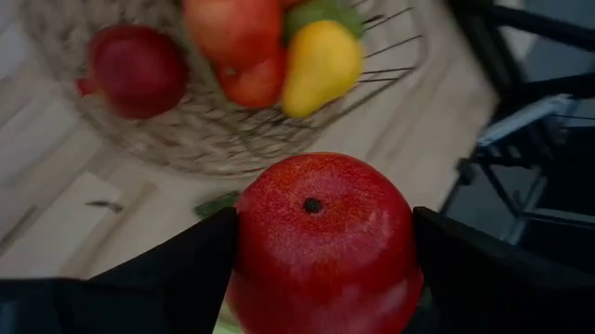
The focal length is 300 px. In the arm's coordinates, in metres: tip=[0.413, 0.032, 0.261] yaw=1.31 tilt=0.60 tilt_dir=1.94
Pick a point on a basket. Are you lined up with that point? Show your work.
Basket: at (211, 138)
Spot straight below the gripper: (327, 222)
Offset right in the picture ≈ 0.014 m (as if seen from straight overhead; perspective puts the point's pixel left of the landing spot)
Offset up in the picture ≈ 0.053 m
Picture right, in the arm's axes = (cos(yaw), sin(yaw)) = (cos(1.31), sin(1.31)) = (0.258, 0.966)
Picture up, in the arm's axes = (-sin(yaw), cos(yaw)) = (-0.966, 0.258)
Move = offset right × picture right + offset up × picture up = 0.014 × (0.258, 0.966) + 0.053 × (-0.966, 0.258) = (-0.048, 0.027) m
Goal = tip + move = (0.413, 0.032) + (-0.048, 0.027) = (0.365, 0.059) m
Distance to move = √((-0.048)² + 0.027²) = 0.055 m
Lined up (within 0.02 m)? 0.055 ≥ 0.02, so no
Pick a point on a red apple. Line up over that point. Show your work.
Red apple: at (327, 278)
Spot straight below the gripper: (327, 222)
Offset right in the picture ≈ -0.011 m
Offset up in the picture ≈ -0.014 m
Picture right, in the arm's axes = (cos(yaw), sin(yaw)) = (cos(1.31), sin(1.31)) = (0.258, 0.966)
Picture up, in the arm's axes = (-sin(yaw), cos(yaw)) = (-0.966, 0.258)
Move = offset right × picture right + offset up × picture up = -0.011 × (0.258, 0.966) + (-0.014) × (-0.966, 0.258) = (0.011, -0.014) m
Goal = tip + move = (0.413, 0.032) + (0.011, -0.014) = (0.424, 0.018) m
Distance to move = √(0.011² + (-0.014)²) = 0.018 m
Lined up already (within 0.02 m)? 0.018 < 0.02, so yes
